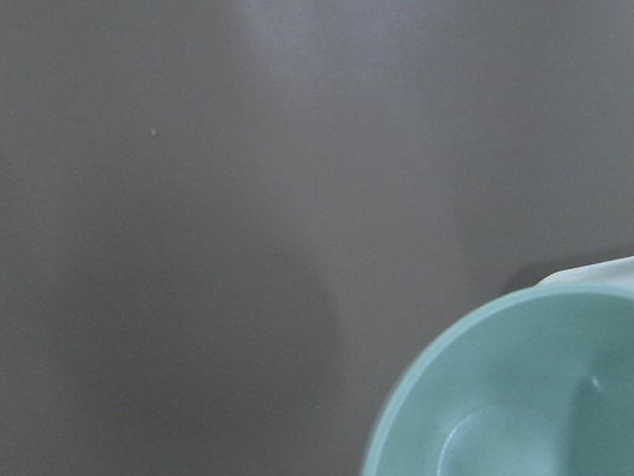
how much further is point (x=161, y=320) than point (x=515, y=391) from the cam
Use m. No need to be exact. Digits only.

0.09

Report the depth value at point (x=73, y=448). Use m. No need to be exact. Digits only.

0.28

the depth at point (x=230, y=281)? Use m. No need to be exact. Digits only.

0.31

depth of point (x=220, y=158)
Use m. No need to be exact. Digits only.

0.32

Distance of point (x=18, y=225) from the lens? Use m. No need to be exact. Digits only.

0.29

